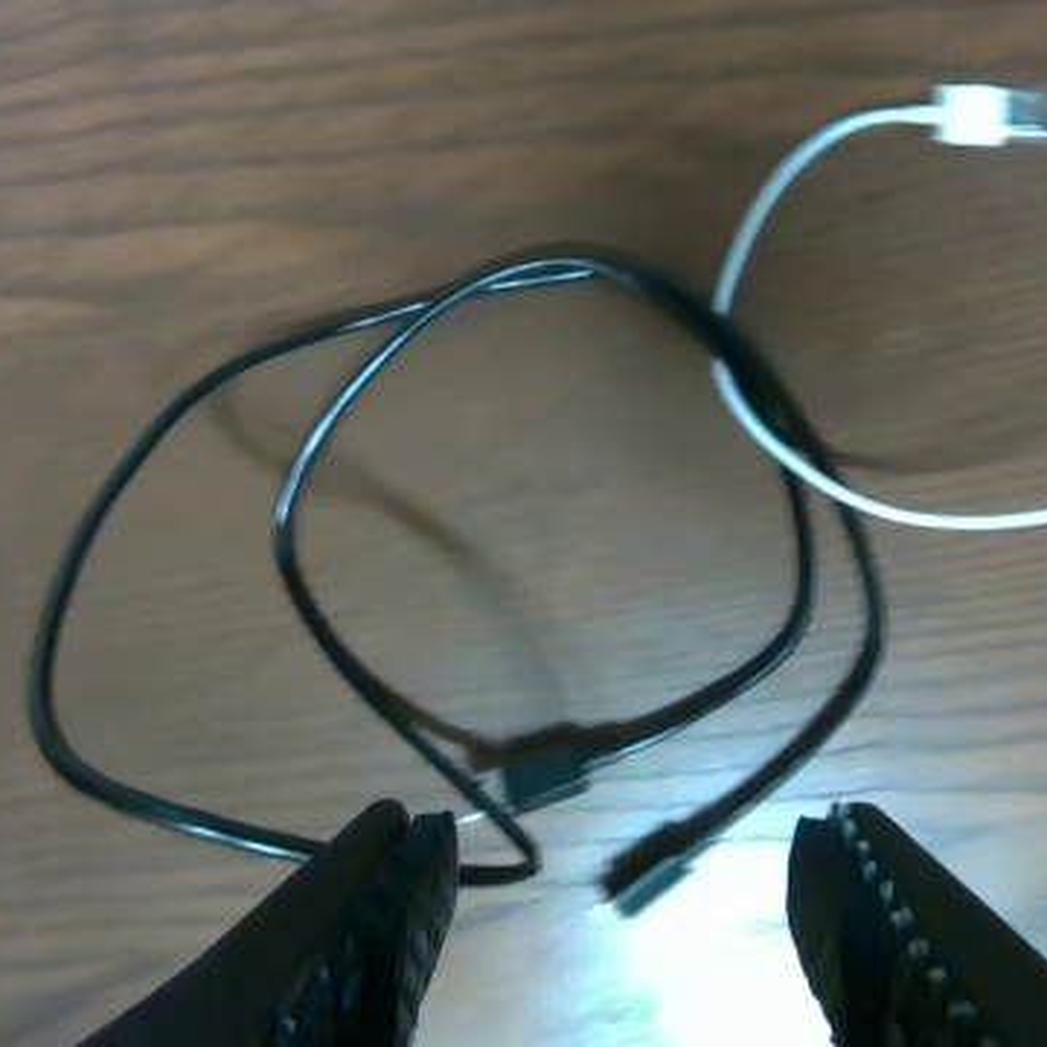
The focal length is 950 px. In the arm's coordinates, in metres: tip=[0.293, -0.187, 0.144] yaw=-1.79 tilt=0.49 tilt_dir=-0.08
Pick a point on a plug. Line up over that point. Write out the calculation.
Plug: at (996, 117)
Spot straight below the gripper: (661, 669)
Gap right in the picture ≈ 0.084 m
Gap up in the picture ≈ 0.142 m
Picture right, in the arm's axes = (cos(yaw), sin(yaw)) = (cos(-1.79), sin(-1.79)) = (-0.217, -0.976)
Picture up, in the arm's axes = (-sin(yaw), cos(yaw)) = (0.976, -0.217)
Move = gap right · picture right + gap up · picture up = 0.084 · (-0.217, -0.976) + 0.142 · (0.976, -0.217) = (0.120, -0.113) m
New position = tip + move = (0.293, -0.187) + (0.120, -0.113) = (0.413, -0.300) m
Length of the move = √(0.120² + (-0.113)²) = 0.165 m
Lined up before moving (within 0.02 m)? 0.165 ≥ 0.02, so no
